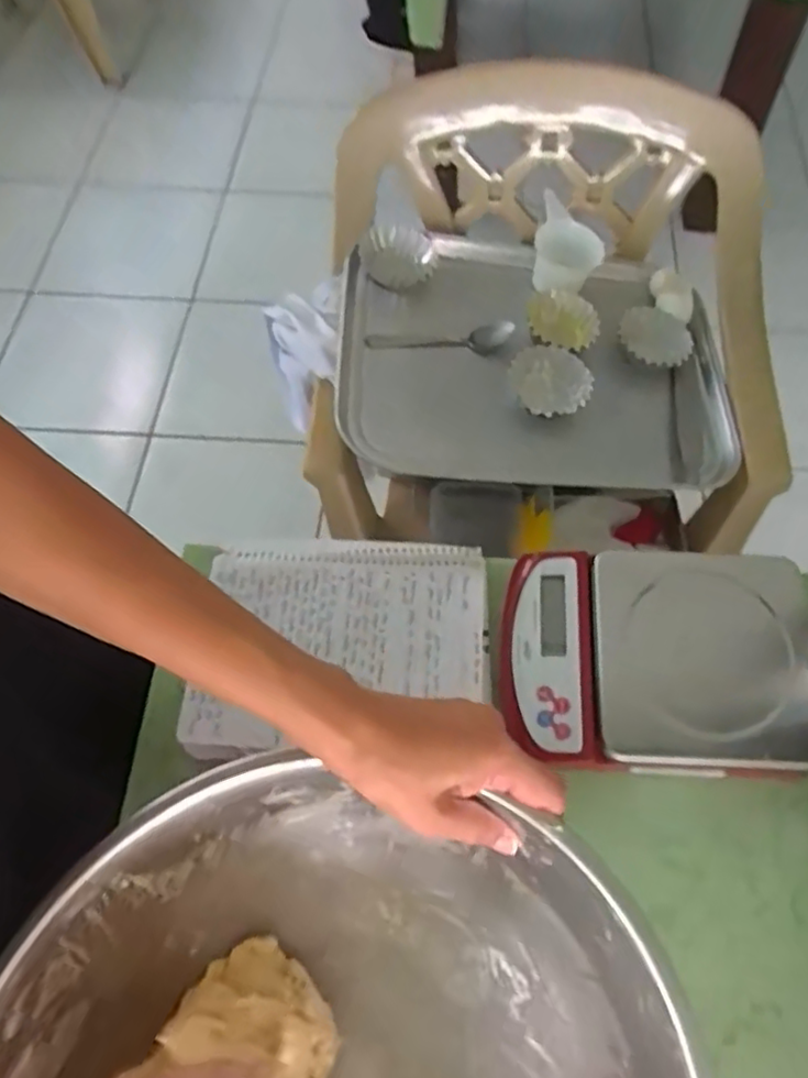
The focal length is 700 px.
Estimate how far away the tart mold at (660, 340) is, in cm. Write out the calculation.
Edges: (619, 336), (691, 336)
True size across the line of sight ≈ 9.0 cm
Size in the image = 691 - 619 = 72 px
Distance from the camera = focal length * true size / size in the image = 700 * 9.0 / 72 = 87.5 cm
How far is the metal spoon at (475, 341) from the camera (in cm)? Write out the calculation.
Edges: (365, 346), (516, 329)
True size across the line of sight ≈ 17.7 cm
Size in the image = sqrt((516 - 365)^2 + (346 - 329)^2) = 152 px
Distance from the camera = focal length * true size / size in the image = 700 * 17.7 / 152 = 81.5 cm
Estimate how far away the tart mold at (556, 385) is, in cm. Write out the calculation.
Edges: (509, 379), (594, 379)
True size across the line of sight ≈ 9.7 cm
Size in the image = 594 - 509 = 85 px
Distance from the camera = focal length * true size / size in the image = 700 * 9.7 / 85 = 79.9 cm
